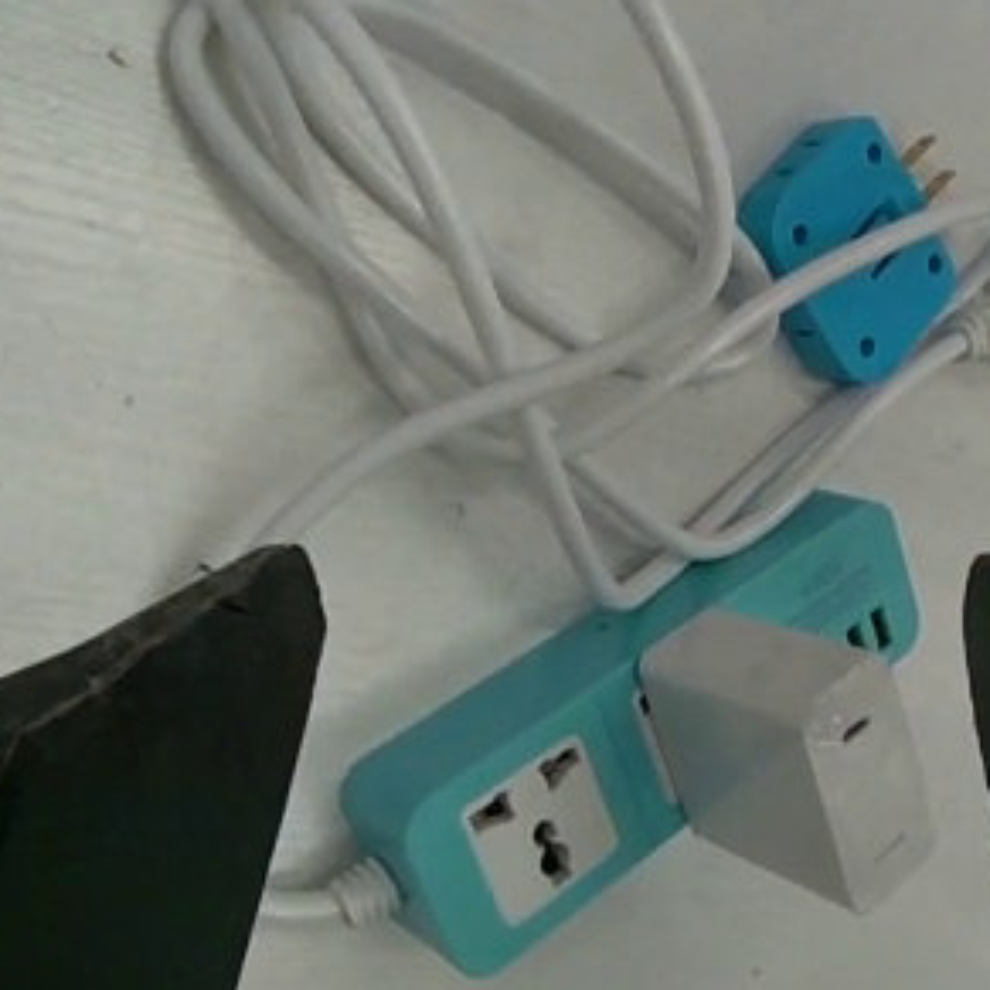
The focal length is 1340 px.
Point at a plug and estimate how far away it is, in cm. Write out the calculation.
Location: (784, 726)
Endpoints: (749, 619), (833, 900)
Span in pixels = √((833 − 749)² + (900 − 619)²) = 293 px
Physical span ≈ 6.4 cm
Depth = focal length × physical span / span in pixels = 1340 × 6.4 / 293 = 29.3 cm
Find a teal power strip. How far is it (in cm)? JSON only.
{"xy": [501, 811], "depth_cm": 30.2}
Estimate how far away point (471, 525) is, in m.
0.321
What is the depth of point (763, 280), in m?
0.352
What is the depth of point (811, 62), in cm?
37.3
